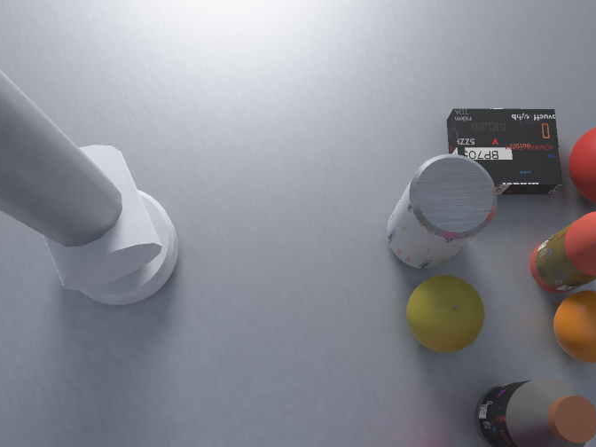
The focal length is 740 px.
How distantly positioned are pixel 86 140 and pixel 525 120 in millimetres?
397

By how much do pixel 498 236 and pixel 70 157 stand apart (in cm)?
39.8

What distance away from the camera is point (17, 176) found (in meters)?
0.37

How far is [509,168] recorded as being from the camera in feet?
2.13

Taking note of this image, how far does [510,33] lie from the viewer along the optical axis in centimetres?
71.5

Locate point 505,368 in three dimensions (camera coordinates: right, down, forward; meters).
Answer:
(0.179, 0.125, 0.632)

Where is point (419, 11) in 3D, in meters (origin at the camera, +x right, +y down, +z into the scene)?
(0.119, -0.206, 0.717)

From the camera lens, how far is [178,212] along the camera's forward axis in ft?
2.16

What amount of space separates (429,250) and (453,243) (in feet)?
0.11

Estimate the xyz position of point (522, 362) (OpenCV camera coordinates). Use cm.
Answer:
(19.5, 12.0, 63.4)

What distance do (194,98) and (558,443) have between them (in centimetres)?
42.4

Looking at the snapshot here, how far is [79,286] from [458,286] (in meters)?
0.29

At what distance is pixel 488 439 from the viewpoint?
596mm

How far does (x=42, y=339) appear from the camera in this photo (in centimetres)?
62.7

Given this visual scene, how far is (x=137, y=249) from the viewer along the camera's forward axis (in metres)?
0.52

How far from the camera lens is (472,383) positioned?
2.061 feet

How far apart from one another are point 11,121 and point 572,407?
378mm

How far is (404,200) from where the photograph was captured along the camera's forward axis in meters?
0.56
